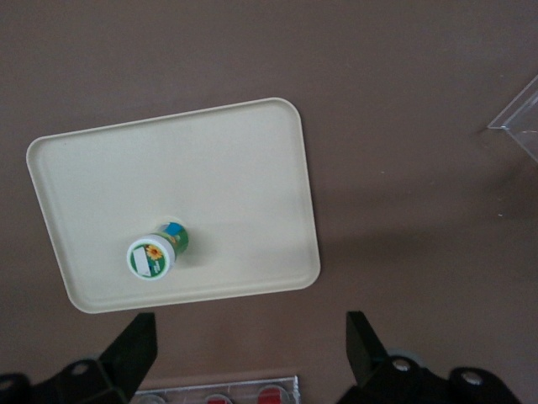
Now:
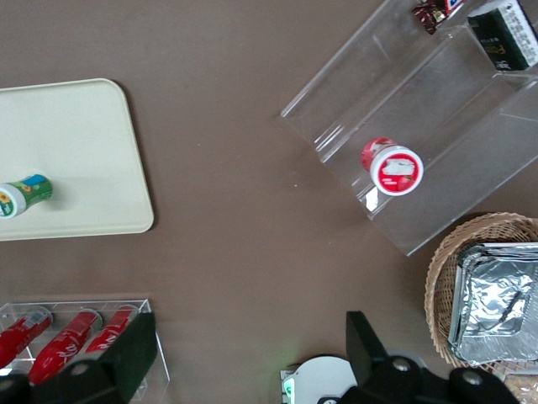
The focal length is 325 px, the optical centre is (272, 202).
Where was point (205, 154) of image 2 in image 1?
[390, 183]
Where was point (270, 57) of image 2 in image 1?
[479, 62]
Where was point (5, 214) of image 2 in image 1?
[153, 274]
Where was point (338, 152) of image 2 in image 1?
out of view
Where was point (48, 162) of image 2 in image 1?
[187, 205]
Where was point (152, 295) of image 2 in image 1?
[302, 371]
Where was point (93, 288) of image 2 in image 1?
[225, 366]
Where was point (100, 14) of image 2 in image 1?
[276, 25]
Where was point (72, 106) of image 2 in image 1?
[228, 135]
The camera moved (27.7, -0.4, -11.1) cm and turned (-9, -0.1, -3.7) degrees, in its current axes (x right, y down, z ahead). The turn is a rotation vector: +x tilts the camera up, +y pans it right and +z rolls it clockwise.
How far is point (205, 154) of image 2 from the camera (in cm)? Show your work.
In image 1: (390, 183)
Lens distortion: small
Without the rotation = (390, 183) rotated by (9, 0.1, 3.7) degrees = (396, 139)
Parallax in x = 396 - 205 = 191 px
Pixels from centre = 396 - 272 = 124 px
Depth = (focal length · move right - pixels from centre · move ahead) / parallax = (325 · 27.7 - 124 · (-11.1)) / 191 = (9002.5 - (-1376.4)) / 191 = 10378.9 / 191 = 54.3 cm
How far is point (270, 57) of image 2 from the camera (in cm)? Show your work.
In image 1: (479, 62)
Lens distortion: small
Without the rotation = (479, 62) rotated by (9, 0.1, 3.7) degrees = (508, 12)
Parallax in x = 508 - 270 = 238 px
Pixels from centre = 508 - 272 = 236 px
Depth = (focal length · move right - pixels from centre · move ahead) / parallax = (325 · 27.7 - 236 · (-11.1)) / 238 = (9002.5 - (-2619.6)) / 238 = 11622.1 / 238 = 48.8 cm
